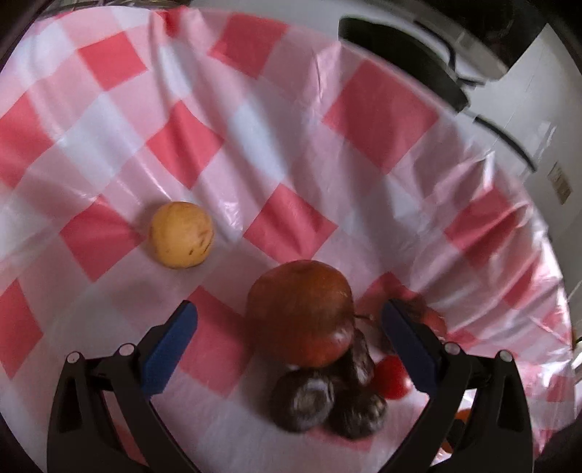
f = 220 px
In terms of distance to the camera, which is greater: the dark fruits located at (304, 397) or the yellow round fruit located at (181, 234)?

The yellow round fruit lies farther out.

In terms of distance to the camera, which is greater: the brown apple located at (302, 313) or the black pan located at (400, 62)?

The black pan lies farther out.

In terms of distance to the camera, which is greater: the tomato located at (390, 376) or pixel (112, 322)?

The tomato located at (390, 376) lies farther out.

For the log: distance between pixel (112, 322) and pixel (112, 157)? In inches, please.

I'd say 4 in.

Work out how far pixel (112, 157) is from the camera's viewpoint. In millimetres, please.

It's roughly 115 mm from the lens.

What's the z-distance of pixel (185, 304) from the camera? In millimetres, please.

Approximately 99 mm.

